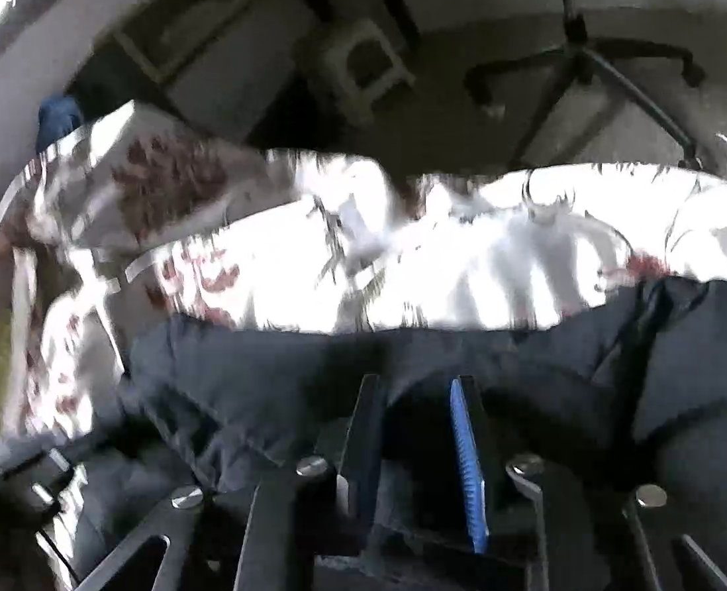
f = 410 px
[INFO] pixel of the floral bedsheet: (489, 248)
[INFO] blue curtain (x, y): Blue curtain not visible
